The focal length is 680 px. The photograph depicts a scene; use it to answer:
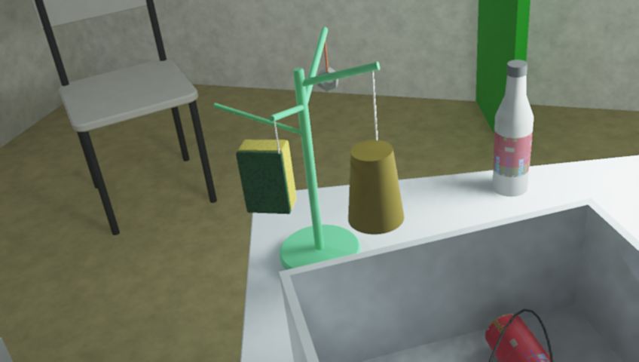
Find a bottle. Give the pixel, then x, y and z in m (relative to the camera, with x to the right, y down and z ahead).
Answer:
(512, 135), at (0.312, -0.074, 1.102)

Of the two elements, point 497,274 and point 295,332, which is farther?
point 497,274

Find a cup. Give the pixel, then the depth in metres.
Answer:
(374, 189), 0.923 metres

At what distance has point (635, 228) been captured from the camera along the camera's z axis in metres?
1.060

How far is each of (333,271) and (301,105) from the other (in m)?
0.250

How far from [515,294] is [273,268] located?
1.218 feet

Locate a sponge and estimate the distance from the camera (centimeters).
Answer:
[266, 176], 85.2 centimeters

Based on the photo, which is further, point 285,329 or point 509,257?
point 285,329

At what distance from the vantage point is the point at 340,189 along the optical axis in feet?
4.053

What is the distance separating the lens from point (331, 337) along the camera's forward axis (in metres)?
0.847

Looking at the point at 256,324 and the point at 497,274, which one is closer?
the point at 497,274

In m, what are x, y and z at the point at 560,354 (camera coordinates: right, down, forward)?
(0.303, 0.219, 0.859)

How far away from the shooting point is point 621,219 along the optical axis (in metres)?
1.084

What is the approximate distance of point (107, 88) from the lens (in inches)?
98.55

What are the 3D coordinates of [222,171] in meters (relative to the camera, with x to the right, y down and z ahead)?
(-0.401, -0.039, 2.826)

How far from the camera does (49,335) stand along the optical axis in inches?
82.15

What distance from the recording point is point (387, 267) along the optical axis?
2.663ft

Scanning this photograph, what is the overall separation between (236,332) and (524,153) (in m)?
1.180

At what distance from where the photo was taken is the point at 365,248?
3.556 ft

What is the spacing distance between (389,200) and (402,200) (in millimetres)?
257
